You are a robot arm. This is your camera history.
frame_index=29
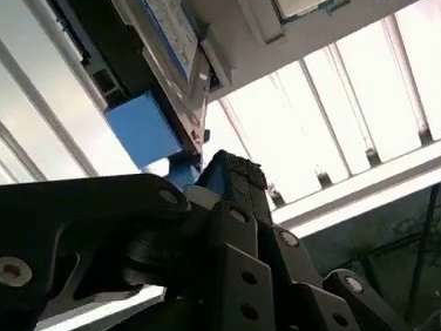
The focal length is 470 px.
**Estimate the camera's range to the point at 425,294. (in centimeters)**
Estimated at 148.6 cm.

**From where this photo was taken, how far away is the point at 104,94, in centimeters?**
17.7 cm.

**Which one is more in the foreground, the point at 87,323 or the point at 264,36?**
The point at 264,36, I think.

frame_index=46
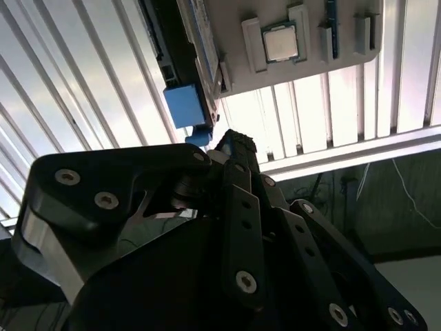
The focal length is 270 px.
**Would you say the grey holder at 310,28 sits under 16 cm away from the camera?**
No

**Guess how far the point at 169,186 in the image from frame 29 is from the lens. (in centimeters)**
Maybe 11.6 cm.

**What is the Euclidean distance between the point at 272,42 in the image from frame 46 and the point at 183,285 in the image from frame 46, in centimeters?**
That's roughly 27.5 cm.

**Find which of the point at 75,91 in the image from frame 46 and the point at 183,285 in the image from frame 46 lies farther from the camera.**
Looks like the point at 75,91 in the image from frame 46.

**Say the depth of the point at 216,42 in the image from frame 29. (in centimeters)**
Roughly 30.9 cm from the viewpoint.

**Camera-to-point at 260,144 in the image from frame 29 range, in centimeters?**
It's 35.8 cm away.

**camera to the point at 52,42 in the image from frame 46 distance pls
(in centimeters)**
It's 30.4 cm away.

